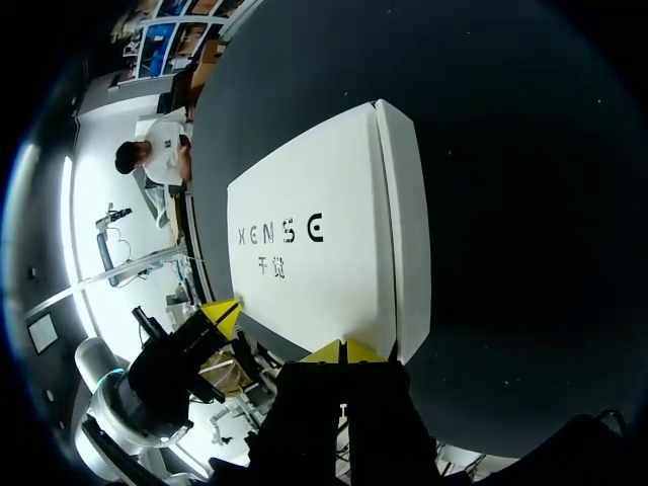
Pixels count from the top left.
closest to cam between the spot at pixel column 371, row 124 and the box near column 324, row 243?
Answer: That would be the spot at pixel column 371, row 124.
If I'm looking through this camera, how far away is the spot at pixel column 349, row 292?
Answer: About 10.1 cm from the camera.
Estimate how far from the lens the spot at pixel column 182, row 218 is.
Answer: 102.2 cm or so.
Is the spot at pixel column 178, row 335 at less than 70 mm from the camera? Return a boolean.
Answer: False
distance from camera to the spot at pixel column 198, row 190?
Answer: The depth is 48.2 cm.
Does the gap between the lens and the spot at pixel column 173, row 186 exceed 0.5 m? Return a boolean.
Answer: True
